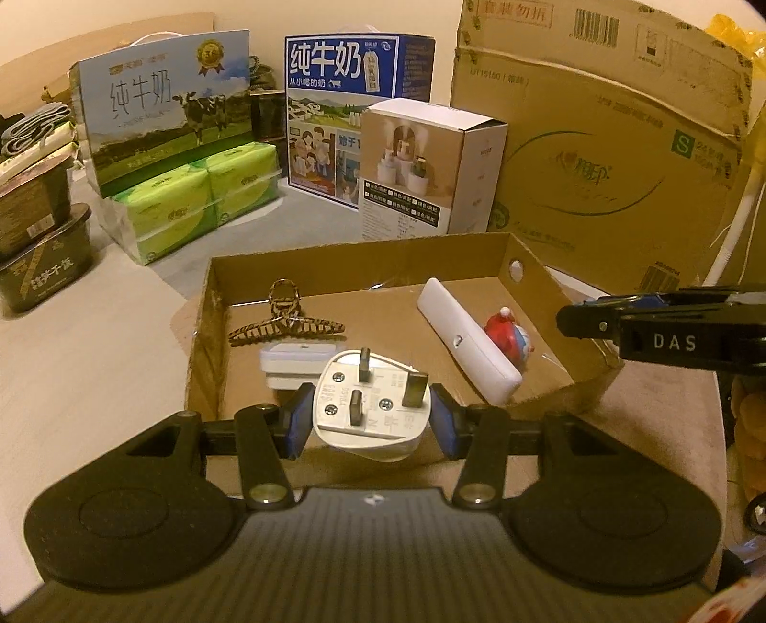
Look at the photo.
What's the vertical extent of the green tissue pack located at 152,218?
3.7 inches
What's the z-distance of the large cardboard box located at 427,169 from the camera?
14.0 inches
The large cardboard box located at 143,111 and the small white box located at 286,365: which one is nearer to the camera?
The small white box
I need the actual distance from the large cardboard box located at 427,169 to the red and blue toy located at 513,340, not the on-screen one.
7.7 inches
